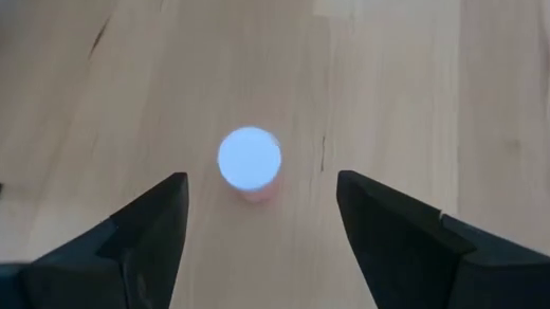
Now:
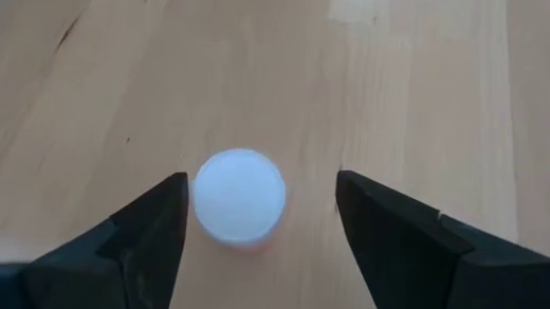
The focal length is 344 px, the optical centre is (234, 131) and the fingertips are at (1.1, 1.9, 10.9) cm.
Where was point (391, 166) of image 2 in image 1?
[361, 144]
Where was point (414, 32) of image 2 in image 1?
[383, 27]
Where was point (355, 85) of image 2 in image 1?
[335, 74]
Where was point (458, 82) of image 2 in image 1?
[417, 72]
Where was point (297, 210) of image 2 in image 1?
[291, 175]
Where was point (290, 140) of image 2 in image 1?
[284, 120]
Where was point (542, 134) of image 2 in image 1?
[480, 121]
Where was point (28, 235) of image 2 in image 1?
[90, 202]
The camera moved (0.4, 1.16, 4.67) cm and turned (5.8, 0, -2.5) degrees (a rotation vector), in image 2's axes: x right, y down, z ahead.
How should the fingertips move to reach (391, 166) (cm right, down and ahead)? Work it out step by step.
Same point in image 1: (361, 144)
Lens distortion: small
Without the rotation = (361, 144) rotated by (-5.8, 0, 2.5) degrees = (361, 185)
Disparity in x = 361 − 391 = -30 px
Pixels from centre = 361 − 234 = 127 px
Depth = (focal length × move right − pixels from centre × move ahead) / disparity = (344 × 0.4 − 127 × 4.67) / (-30) = (137.6 − 593.09) / (-30) = -455.49 / (-30) = 15.2 cm
Right of the camera = (x − centre x) × depth / focal length = (391 − 234) × 15.2 / 344 = 6.9 cm
Down from the camera = (y − centre y) × depth / focal length = (166 − 131) × 15.2 / 344 = 1.5 cm
Offset = (right, down, depth) − fingertips = (6.9, 1.5, 15.2) − (1.1, 1.9, 10.9) = (5.8, -0.4, 4.3) cm
Is that point where the fingertips would close? no
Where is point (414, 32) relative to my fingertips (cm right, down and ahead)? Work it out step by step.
Same point in image 1: (383, 27)
Lens distortion: small
Without the rotation = (383, 27) rotated by (-5.8, 0, 2.5) degrees = (383, 70)
Disparity in y = 70 − 32 = 38 px
Pixels from centre = 70 − 131 = -61 px
Depth = (focal length × move down − pixels from centre × move ahead) / disparity = (344 × 1.16 − (-61) × 4.67) / 38 = (399.04 − (-284.87)) / 38 = 683.91 / 38 = 18.0 cm
Right of the camera = (x − centre x) × depth / focal length = (414 − 234) × 18.0 / 344 = 9.4 cm
Down from the camera = (y − centre y) × depth / focal length = (32 − 131) × 18.0 / 344 = -5.2 cm
Offset = (right, down, depth) − fingertips = (9.4, -5.2, 18.0) − (1.1, 1.9, 10.9) = (8.3, -7.1, 7.1) cm
Is that point where the fingertips would close? no
